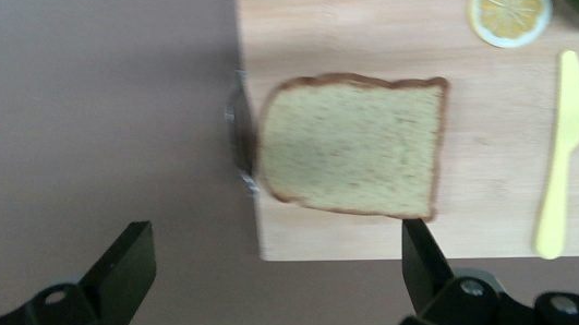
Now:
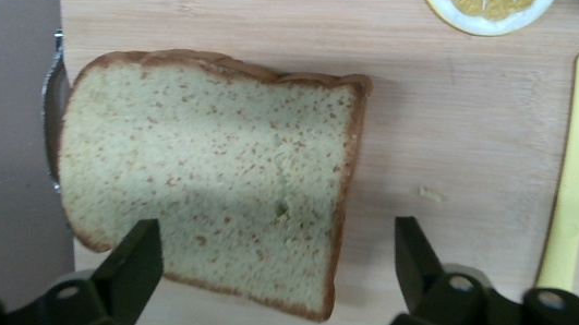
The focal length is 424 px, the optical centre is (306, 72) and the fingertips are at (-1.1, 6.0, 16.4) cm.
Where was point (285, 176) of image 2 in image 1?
[404, 141]
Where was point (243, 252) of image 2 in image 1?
[381, 189]
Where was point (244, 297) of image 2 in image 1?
[383, 215]
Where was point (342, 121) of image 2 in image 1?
[437, 105]
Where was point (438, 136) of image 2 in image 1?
[485, 107]
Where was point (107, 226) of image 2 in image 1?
[293, 186]
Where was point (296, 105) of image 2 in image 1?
[408, 99]
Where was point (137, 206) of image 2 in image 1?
[313, 171]
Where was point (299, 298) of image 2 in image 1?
[416, 210]
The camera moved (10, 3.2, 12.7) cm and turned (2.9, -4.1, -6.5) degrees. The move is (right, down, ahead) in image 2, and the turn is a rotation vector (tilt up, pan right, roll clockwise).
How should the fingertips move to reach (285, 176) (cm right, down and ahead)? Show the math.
In image 1: (404, 141)
Lens distortion: small
Without the rotation = (404, 141) rotated by (-2.9, 4.1, 6.5) degrees = (428, 177)
Shift in x = 428 − 285 = 143 px
Pixels from centre = 428 − 306 = 122 px
Depth = (focal length × move right − pixels from centre × move ahead) / shift = (424 × 10 − 122 × 12.7) / 143 = (4240 − 1549.4) / 143 = 2690.6 / 143 = 18.8 cm
Right of the camera = (x − centre x) × depth / focal length = (285 − 306) × 18.8 / 424 = -0.9 cm
Down from the camera = (y − centre y) × depth / focal length = (176 − 72) × 18.8 / 424 = 4.6 cm
Offset = (right, down, depth) − fingertips = (-0.9, 4.6, 18.8) − (-1.1, 6.0, 16.4) = (0.2, -1.4, 2.4) cm
Between the fingers? no
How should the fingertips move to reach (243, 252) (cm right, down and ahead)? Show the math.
In image 1: (381, 189)
Lens distortion: small
Without the rotation = (381, 189) rotated by (-2.9, 4.1, 6.5) degrees = (399, 224)
Shift in x = 399 − 243 = 156 px
Pixels from centre = 399 − 306 = 93 px
Depth = (focal length × move right − pixels from centre × move ahead) / shift = (424 × 10 − 93 × 12.7) / 156 = (4240 − 1181.1) / 156 = 3058.9 / 156 = 19.6 cm
Right of the camera = (x − centre x) × depth / focal length = (243 − 306) × 19.6 / 424 = -2.9 cm
Down from the camera = (y − centre y) × depth / focal length = (252 − 72) × 19.6 / 424 = 8.3 cm
Offset = (right, down, depth) − fingertips = (-2.9, 8.3, 19.6) − (-1.1, 6.0, 16.4) = (-1.8, 2.3, 3.2) cm
Between the fingers? no
